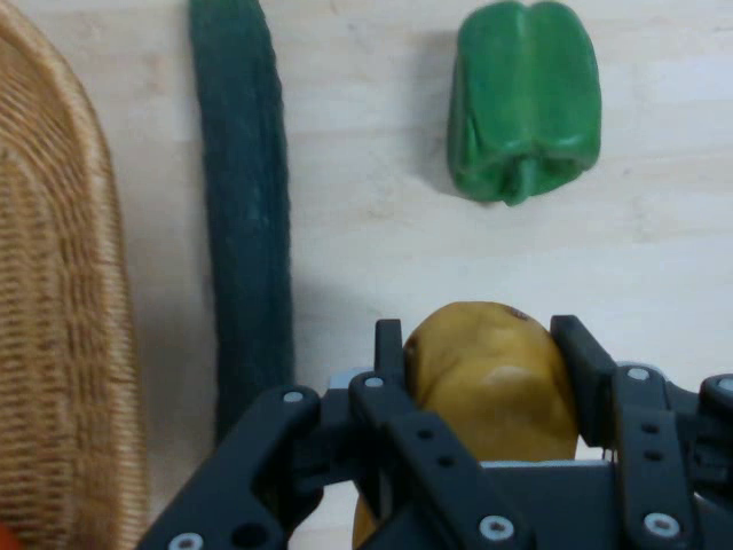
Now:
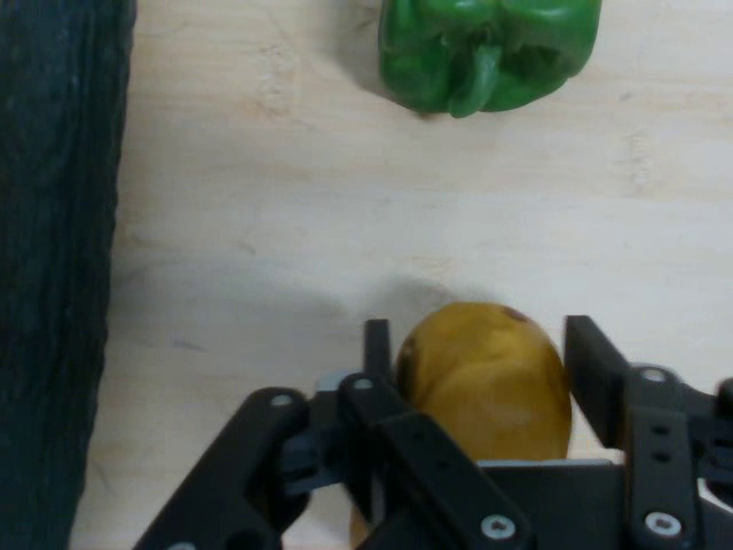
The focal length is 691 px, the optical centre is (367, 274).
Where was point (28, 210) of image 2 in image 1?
[248, 307]
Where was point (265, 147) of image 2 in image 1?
[379, 242]
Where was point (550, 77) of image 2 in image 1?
[571, 172]
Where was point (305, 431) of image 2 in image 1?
moved
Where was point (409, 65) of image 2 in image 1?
[476, 179]
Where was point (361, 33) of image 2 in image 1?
[434, 155]
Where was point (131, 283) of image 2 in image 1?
[302, 347]
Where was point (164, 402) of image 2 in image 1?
hidden
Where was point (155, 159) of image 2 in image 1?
[307, 261]
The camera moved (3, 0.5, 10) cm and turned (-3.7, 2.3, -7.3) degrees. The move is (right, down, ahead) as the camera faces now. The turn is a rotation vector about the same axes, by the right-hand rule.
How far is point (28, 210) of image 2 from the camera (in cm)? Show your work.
Same point in image 1: (248, 307)
Lens distortion: small
Corrected for the turn = (248, 307) rotated by (3.7, -2.3, 7.3) degrees = (219, 245)
Shift in x = 219 − 28 = 191 px
Pixels from centre = 219 − 367 = -148 px
Depth = (focal length × move right − pixels from centre × move ahead) / shift = (691 × 3 − (-148) × 10) / 191 = (2073 − (-1480)) / 191 = 3553 / 191 = 18.6 cm
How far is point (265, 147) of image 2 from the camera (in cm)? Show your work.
Same point in image 1: (379, 242)
Lens distortion: small
Corrected for the turn = (379, 242) rotated by (3.7, -2.3, 7.3) degrees = (358, 197)
Shift in x = 358 − 265 = 93 px
Pixels from centre = 358 − 367 = -9 px
Depth = (focal length × move right − pixels from centre × move ahead) / shift = (691 × 3 − (-9) × 10) / 93 = (2073 − (-90)) / 93 = 2163 / 93 = 23.3 cm
